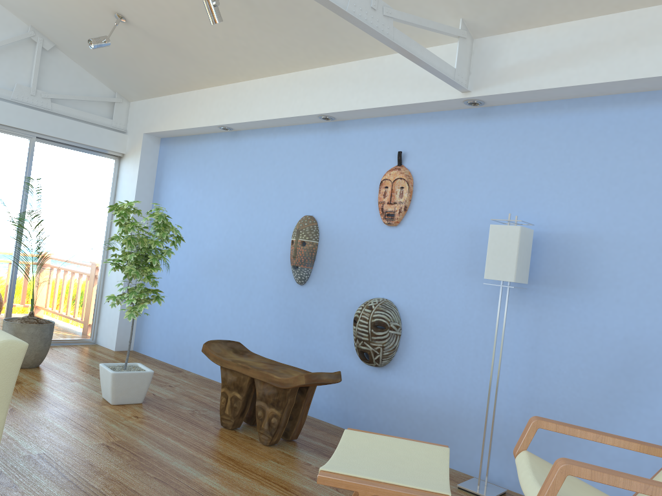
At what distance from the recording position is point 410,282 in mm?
3746

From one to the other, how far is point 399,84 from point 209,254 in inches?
94.4

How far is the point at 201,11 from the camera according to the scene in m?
4.11

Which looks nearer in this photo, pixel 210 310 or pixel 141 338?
pixel 210 310

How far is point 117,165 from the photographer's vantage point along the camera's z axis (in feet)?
19.7

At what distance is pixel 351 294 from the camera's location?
13.3 ft

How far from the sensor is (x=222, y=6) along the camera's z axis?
3.97m

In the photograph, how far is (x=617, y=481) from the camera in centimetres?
174

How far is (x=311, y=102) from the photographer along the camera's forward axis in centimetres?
424

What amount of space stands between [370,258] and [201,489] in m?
1.89

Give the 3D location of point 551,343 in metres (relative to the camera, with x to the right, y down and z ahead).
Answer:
(1.20, 0.52, 3.11)

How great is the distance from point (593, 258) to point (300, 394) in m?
1.84

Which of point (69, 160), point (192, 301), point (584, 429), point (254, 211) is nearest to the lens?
point (584, 429)

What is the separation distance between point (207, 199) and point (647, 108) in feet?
12.0

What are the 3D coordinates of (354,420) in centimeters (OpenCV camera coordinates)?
(16, 119, 393)

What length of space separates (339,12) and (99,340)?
4.64 meters

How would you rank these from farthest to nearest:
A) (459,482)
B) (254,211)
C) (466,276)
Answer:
(254,211) → (466,276) → (459,482)

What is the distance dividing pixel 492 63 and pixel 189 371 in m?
3.64

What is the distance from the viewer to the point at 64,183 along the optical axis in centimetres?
564

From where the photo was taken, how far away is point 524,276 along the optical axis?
3.11 m

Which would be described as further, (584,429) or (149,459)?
(149,459)

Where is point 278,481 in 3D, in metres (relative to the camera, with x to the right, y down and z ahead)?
(-0.27, 1.19, 2.91)

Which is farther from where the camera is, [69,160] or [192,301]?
[69,160]
